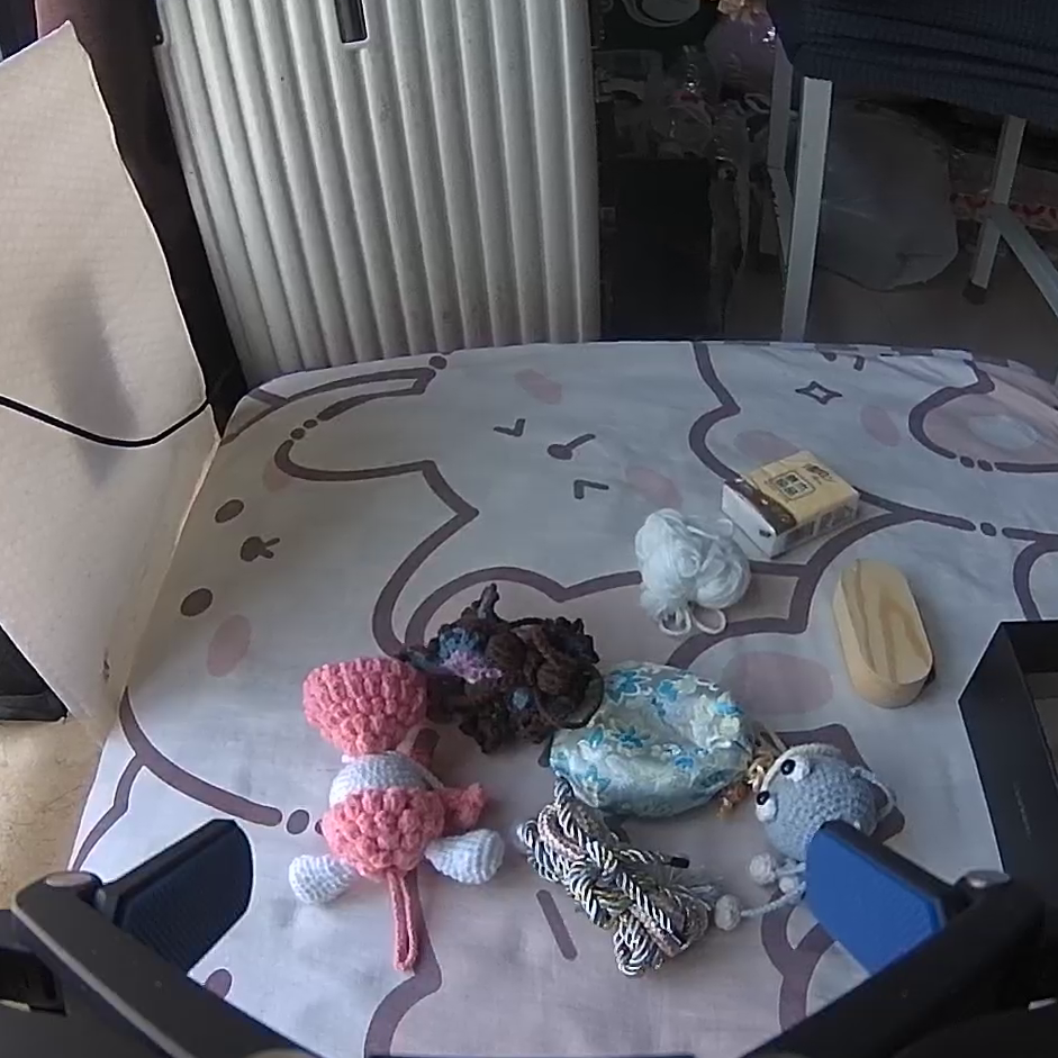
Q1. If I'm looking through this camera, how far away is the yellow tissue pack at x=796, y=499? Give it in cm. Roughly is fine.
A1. 51 cm.

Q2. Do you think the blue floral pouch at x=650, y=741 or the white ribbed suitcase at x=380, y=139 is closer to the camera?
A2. The blue floral pouch.

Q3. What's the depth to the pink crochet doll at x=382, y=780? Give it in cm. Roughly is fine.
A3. 38 cm.

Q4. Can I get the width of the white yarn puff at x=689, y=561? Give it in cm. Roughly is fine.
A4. 6 cm.

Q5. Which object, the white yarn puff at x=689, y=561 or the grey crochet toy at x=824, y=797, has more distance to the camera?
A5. The white yarn puff.

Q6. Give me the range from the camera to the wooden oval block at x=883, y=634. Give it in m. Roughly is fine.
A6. 0.44 m.

